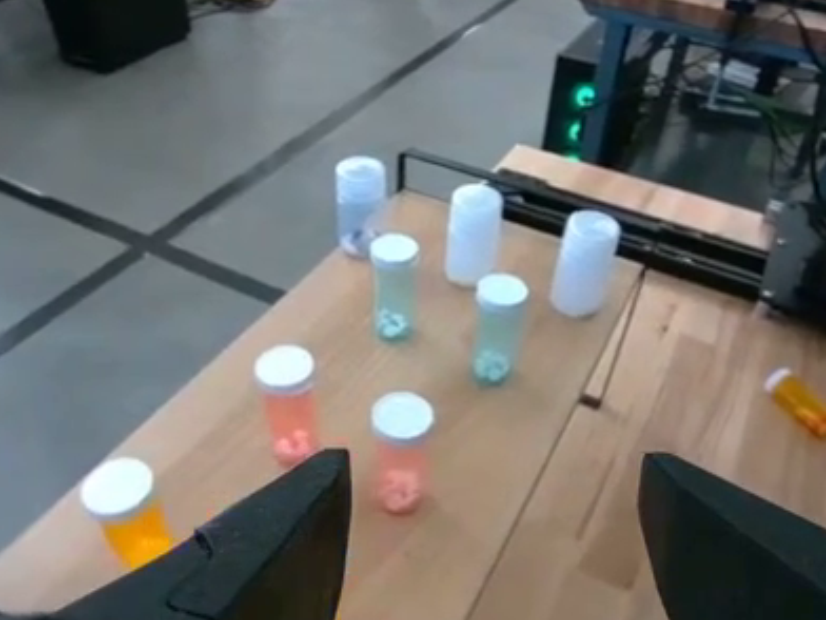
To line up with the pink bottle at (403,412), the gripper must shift left.
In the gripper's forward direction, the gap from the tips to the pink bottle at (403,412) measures 6.9 inches.
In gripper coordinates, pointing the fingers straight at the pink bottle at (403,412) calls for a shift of 1.2 inches left and 2.6 inches down.
